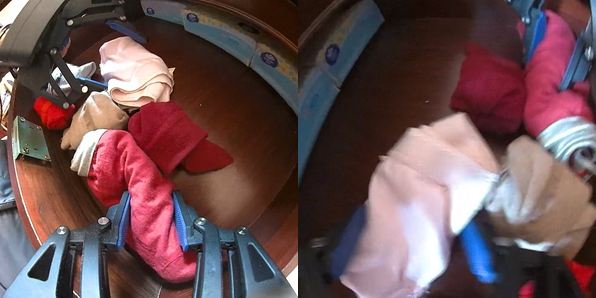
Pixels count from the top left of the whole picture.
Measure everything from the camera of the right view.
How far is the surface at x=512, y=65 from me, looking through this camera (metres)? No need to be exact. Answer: The depth is 0.14 m.
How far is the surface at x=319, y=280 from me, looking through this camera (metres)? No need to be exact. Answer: The depth is 0.05 m.
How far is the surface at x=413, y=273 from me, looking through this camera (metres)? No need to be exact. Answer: The depth is 0.09 m.
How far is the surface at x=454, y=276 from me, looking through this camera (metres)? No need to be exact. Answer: The depth is 0.13 m.
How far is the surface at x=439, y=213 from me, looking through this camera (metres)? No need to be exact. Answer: The depth is 0.10 m.
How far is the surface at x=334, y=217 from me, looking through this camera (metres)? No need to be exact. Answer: The depth is 0.15 m.
